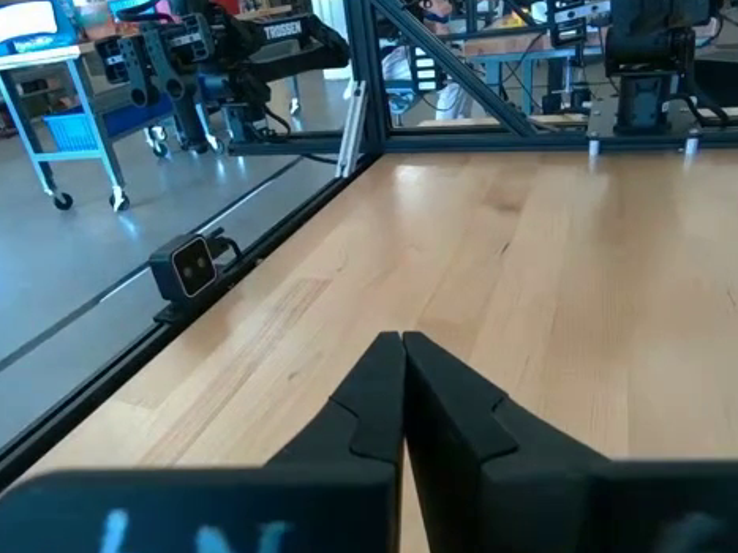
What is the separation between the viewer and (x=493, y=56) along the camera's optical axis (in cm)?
166.3

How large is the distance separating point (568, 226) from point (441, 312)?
0.565ft

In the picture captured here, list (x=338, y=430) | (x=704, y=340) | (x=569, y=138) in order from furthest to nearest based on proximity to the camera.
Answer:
1. (x=569, y=138)
2. (x=704, y=340)
3. (x=338, y=430)

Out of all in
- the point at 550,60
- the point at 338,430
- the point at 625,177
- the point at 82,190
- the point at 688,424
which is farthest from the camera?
the point at 82,190

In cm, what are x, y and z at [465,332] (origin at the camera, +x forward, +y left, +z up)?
(35.1, -6.6, -3.8)

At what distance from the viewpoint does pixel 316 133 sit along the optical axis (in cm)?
83.2

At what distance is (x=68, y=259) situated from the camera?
243.1 cm

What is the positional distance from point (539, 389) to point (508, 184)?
33.8cm

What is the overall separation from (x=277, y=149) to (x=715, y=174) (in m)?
0.604

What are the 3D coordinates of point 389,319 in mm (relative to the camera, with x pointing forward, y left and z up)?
(377, -15, -32)

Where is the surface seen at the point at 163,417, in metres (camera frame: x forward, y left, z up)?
(0.320, 0.130, -0.089)

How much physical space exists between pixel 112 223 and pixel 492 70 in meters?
2.153

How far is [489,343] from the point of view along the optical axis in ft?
1.105

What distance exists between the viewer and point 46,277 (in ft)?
7.498

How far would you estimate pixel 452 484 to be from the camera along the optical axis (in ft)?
0.248

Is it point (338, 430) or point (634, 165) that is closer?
point (338, 430)

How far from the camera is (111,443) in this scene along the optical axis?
306 millimetres

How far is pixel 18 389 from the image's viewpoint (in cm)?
155.5

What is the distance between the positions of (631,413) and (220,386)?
0.248 m

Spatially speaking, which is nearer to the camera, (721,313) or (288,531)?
(288,531)

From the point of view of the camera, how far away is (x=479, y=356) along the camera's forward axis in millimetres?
327

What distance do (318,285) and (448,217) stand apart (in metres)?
0.165

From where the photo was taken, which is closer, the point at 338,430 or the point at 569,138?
the point at 338,430
